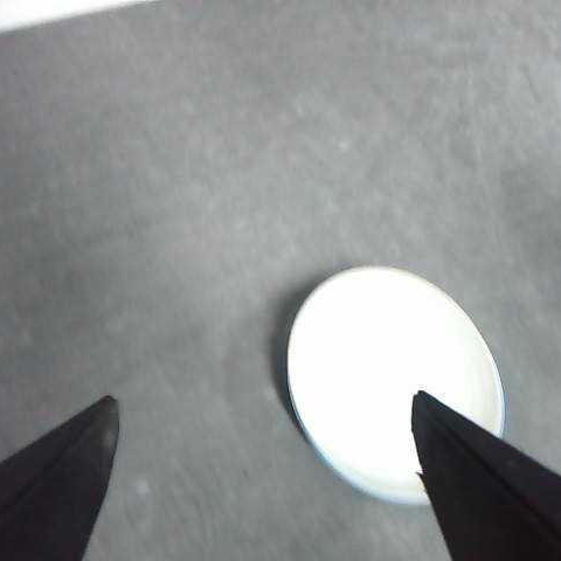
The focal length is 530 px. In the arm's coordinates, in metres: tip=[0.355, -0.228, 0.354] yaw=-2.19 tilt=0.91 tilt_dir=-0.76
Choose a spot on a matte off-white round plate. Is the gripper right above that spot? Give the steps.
Matte off-white round plate: at (379, 336)
Spot straight below the gripper: (194, 541)
Offset right in the picture ≈ 0.161 m
Offset up in the picture ≈ 0.176 m
Picture right, in the arm's axes = (cos(yaw), sin(yaw)) = (cos(-2.19), sin(-2.19)) = (-0.580, -0.814)
Picture up, in the arm's axes = (-sin(yaw), cos(yaw)) = (0.814, -0.580)
Move = offset right × picture right + offset up × picture up = 0.161 × (-0.580, -0.814) + 0.176 × (0.814, -0.580) = (0.050, -0.233) m
Target = tip + move = (0.355, -0.228) + (0.050, -0.233) = (0.405, -0.461) m
Length of the move = √(0.050² + (-0.233)²) = 0.238 m
Lined up (within 0.02 m)? 0.238 ≥ 0.02, so no
